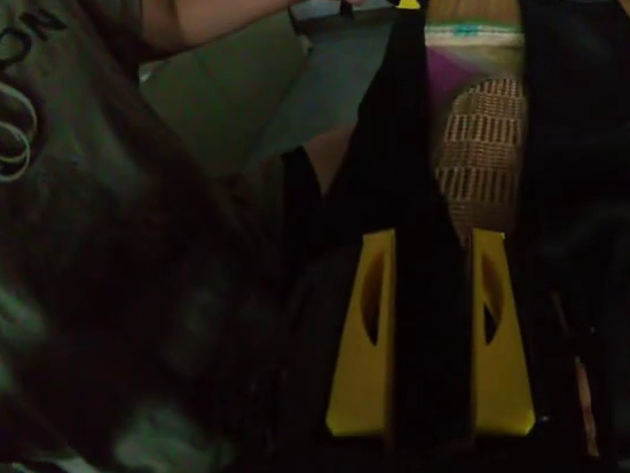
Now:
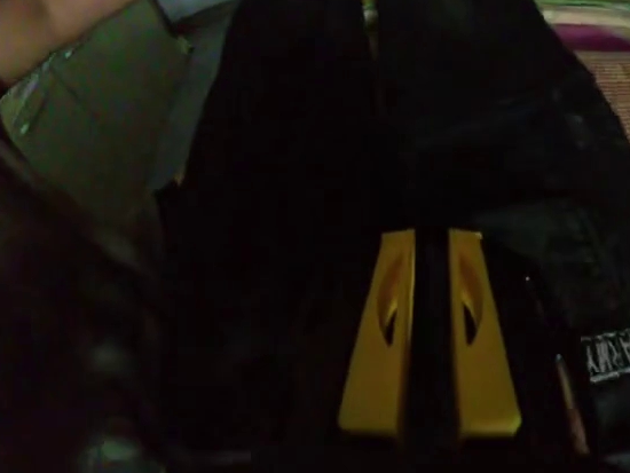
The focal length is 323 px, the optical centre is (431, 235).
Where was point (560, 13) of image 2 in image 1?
out of view
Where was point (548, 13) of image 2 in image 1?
out of view
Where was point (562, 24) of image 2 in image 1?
out of view
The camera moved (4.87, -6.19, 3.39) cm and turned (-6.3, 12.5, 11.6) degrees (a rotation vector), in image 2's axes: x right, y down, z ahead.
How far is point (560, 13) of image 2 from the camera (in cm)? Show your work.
Match in image 1: out of view, so can't triangulate
Depth by eye: about 36.5 cm
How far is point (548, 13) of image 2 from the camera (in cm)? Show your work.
Match in image 1: out of view, so can't triangulate
Depth by eye: about 36.6 cm
